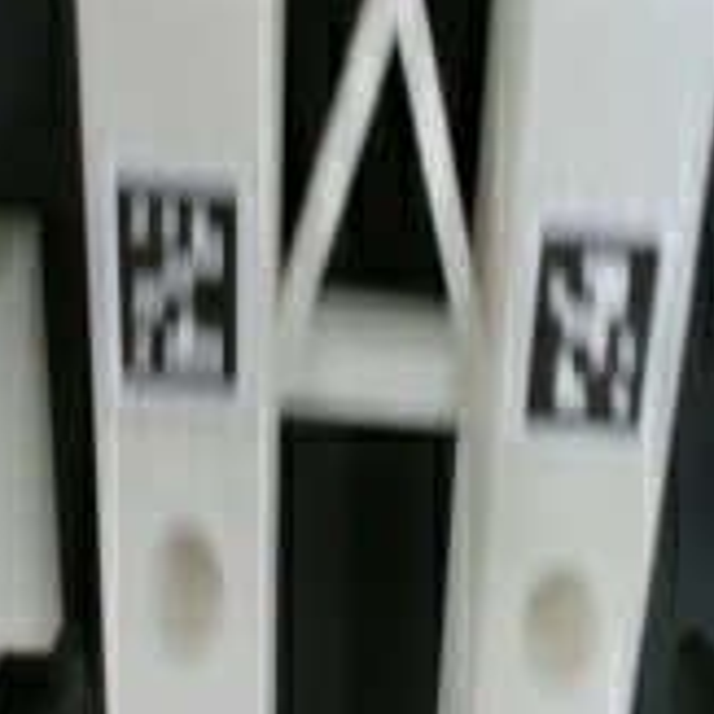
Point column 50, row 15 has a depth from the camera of 133 mm.
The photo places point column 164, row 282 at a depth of 115 mm.
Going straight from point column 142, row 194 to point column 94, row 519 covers 63 mm.
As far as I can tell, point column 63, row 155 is 139 mm from the camera.
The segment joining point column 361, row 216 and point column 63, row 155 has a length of 61 mm.
